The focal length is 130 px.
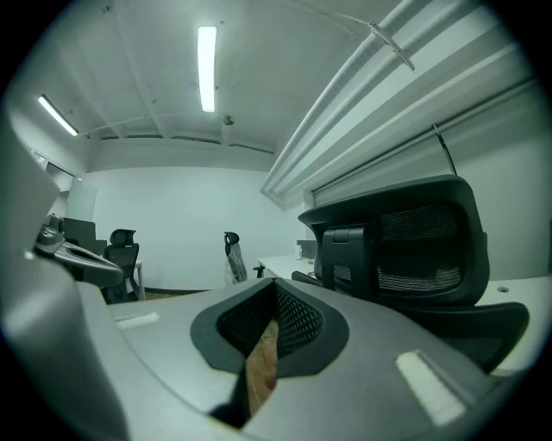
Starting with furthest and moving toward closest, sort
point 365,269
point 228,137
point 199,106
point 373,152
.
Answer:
point 228,137 → point 199,106 → point 373,152 → point 365,269

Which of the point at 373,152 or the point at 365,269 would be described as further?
the point at 373,152

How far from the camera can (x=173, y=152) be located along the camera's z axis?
2142 millimetres

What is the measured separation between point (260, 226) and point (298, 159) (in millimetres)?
1420

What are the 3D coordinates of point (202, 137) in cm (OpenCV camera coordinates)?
(-165.1, -180.1, 242.5)

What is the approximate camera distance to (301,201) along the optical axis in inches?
79.62

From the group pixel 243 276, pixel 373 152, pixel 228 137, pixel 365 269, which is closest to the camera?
pixel 365 269

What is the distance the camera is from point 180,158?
217.6 centimetres

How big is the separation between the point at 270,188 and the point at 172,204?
72.68 inches

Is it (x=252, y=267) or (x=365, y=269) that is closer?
(x=365, y=269)

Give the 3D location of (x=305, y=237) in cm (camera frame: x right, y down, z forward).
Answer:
(44.3, 29.5, 189.5)

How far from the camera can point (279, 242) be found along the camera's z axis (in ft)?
8.24

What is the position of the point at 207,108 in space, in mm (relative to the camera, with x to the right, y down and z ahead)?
(-947, -1506, 1368)

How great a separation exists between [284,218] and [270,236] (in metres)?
0.46

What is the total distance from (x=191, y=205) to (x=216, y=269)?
123.3 cm

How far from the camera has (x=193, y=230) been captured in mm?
2060

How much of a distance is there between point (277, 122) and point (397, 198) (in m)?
2.81

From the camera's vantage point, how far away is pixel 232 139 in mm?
2589

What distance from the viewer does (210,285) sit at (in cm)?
200.1

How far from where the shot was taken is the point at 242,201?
2.45 metres

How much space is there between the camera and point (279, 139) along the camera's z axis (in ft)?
8.78

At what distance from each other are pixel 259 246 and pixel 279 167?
1.45m

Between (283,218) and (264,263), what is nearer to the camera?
(264,263)
